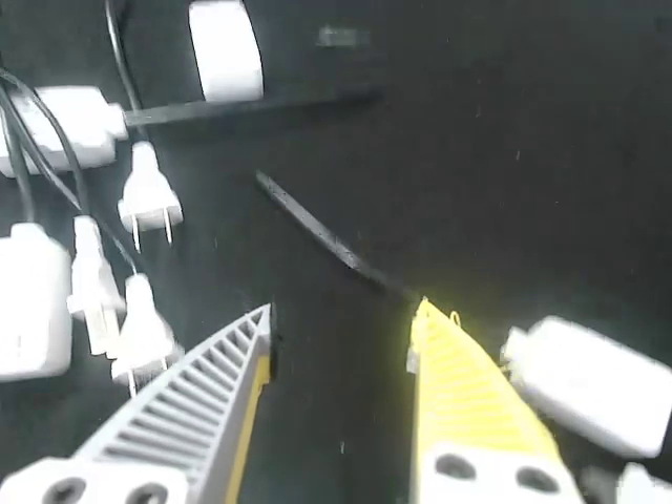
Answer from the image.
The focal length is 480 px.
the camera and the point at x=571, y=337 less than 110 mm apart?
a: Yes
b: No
b: No
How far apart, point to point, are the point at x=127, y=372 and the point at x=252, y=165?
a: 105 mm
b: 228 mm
a: 105 mm
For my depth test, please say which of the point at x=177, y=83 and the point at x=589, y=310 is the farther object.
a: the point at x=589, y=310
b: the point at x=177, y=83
b: the point at x=177, y=83
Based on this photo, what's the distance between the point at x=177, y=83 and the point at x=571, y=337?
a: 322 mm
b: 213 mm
b: 213 mm
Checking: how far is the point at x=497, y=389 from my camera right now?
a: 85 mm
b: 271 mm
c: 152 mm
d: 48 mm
a: 85 mm
